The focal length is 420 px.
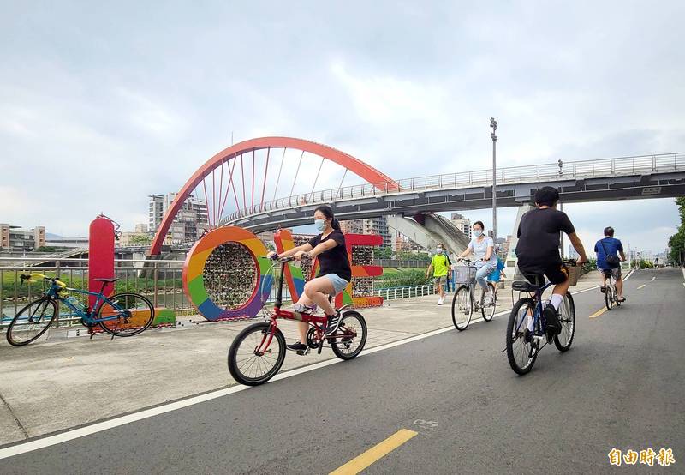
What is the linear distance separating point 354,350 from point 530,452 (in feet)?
9.25

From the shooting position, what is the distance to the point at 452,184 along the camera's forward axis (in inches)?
1478

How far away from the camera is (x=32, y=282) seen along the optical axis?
7.38 metres

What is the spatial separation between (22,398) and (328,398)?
2716 mm

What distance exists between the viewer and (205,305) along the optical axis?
8484 millimetres

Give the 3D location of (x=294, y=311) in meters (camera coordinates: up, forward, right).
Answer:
(-0.80, 4.55, -0.52)

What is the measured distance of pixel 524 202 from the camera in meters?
37.2

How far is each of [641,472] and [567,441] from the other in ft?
1.39

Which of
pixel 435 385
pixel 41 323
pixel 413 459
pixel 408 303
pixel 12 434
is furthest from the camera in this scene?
pixel 408 303

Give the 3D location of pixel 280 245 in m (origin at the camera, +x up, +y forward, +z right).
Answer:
(-0.19, 9.79, -1.45)

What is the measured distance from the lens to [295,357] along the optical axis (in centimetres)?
517

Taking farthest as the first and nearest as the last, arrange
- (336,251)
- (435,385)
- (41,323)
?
(41,323)
(336,251)
(435,385)

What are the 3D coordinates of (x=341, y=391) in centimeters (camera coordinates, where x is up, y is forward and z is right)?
(-141, 384, -1)

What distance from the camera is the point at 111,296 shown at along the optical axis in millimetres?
7086

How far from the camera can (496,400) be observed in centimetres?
352

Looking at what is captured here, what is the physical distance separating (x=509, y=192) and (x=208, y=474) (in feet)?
127

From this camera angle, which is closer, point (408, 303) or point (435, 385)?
point (435, 385)

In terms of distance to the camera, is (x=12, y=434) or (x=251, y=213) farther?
(x=251, y=213)

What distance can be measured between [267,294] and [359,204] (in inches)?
1544

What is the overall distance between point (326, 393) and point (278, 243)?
6255mm

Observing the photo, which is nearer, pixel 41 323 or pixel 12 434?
pixel 12 434

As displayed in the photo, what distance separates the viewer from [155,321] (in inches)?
303

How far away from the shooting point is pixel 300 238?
1198cm
